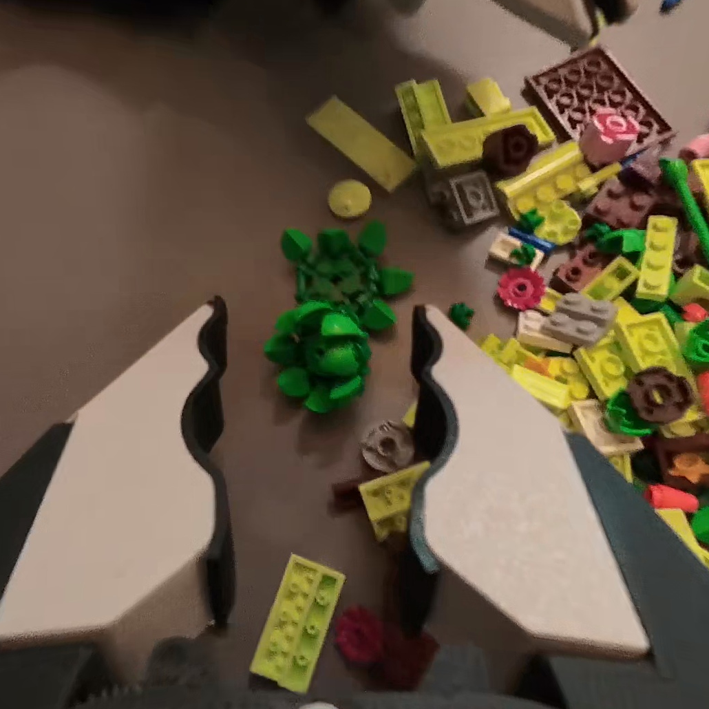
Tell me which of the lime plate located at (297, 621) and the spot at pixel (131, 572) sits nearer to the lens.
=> The spot at pixel (131, 572) is the nearer one.
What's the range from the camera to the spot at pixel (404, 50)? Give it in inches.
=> Maybe 9.0 inches.
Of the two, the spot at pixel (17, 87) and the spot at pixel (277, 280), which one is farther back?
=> Looks like the spot at pixel (17, 87).
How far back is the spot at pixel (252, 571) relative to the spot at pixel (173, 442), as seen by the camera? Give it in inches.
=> I'd say 3.1 inches.
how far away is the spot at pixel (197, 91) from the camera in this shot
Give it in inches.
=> About 9.1 inches.
